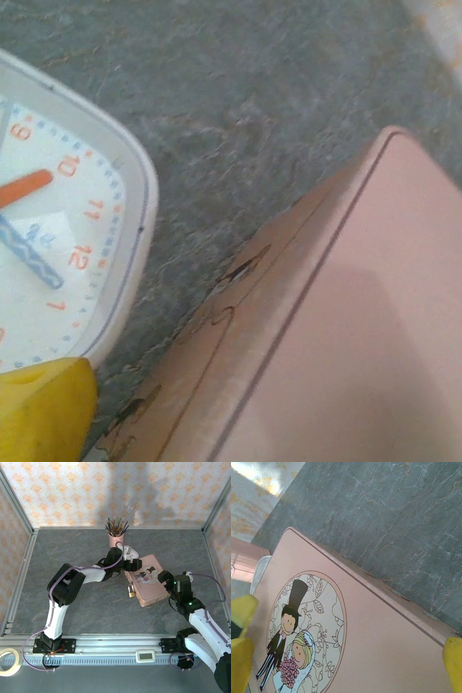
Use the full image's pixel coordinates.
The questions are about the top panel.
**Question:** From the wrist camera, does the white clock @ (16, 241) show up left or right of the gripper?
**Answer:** left

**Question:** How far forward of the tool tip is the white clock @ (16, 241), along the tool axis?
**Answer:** roughly 2.8 cm

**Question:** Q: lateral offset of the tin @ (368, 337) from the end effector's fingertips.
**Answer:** right 2.1 cm

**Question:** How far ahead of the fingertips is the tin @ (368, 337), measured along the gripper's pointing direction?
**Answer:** roughly 1.1 cm

